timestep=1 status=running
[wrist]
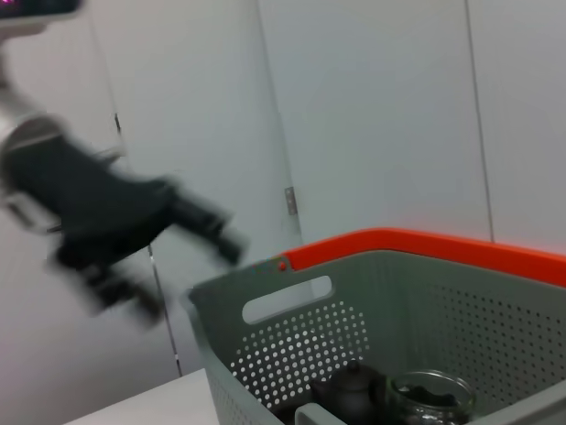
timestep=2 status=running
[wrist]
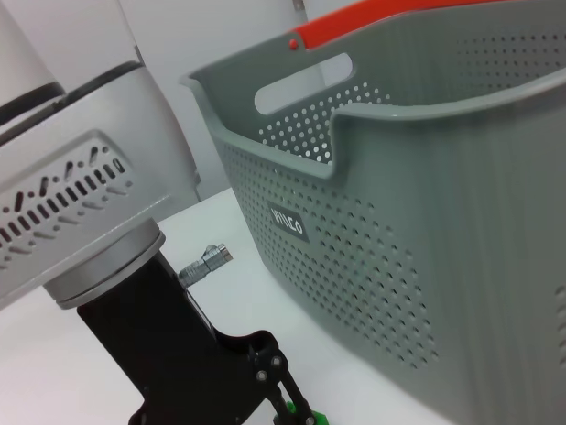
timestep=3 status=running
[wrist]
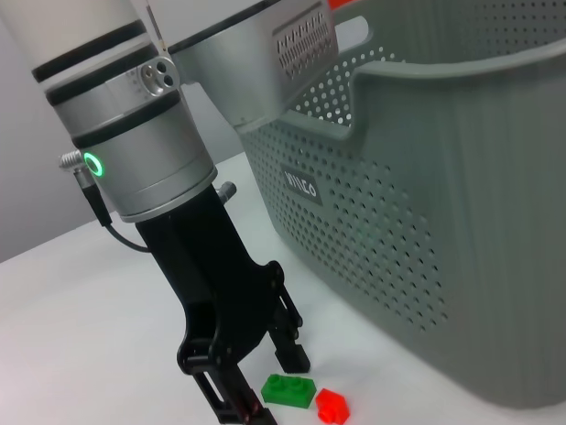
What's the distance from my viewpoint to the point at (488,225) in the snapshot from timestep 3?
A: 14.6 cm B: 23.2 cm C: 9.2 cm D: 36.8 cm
B: 23.2 cm
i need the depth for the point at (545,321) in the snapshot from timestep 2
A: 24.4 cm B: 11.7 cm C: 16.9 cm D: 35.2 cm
A: 24.4 cm
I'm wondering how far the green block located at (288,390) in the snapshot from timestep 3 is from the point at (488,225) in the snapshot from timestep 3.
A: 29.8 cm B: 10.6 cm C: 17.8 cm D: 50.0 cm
C: 17.8 cm
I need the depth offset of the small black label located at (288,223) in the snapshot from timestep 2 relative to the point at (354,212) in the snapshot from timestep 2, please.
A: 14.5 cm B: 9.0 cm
B: 9.0 cm
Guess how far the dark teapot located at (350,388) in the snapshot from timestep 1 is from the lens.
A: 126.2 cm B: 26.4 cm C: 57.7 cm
C: 57.7 cm
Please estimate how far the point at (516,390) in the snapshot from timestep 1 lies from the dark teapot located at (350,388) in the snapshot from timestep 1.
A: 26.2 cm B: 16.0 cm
B: 16.0 cm
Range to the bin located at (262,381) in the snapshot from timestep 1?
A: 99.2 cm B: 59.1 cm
B: 59.1 cm
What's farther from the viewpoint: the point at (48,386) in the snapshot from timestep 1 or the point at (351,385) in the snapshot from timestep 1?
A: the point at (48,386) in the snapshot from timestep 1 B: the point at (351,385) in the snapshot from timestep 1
A: the point at (48,386) in the snapshot from timestep 1
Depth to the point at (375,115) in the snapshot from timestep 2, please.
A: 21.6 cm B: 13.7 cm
A: 21.6 cm
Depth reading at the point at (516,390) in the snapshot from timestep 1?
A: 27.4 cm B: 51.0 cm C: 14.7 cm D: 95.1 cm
B: 51.0 cm
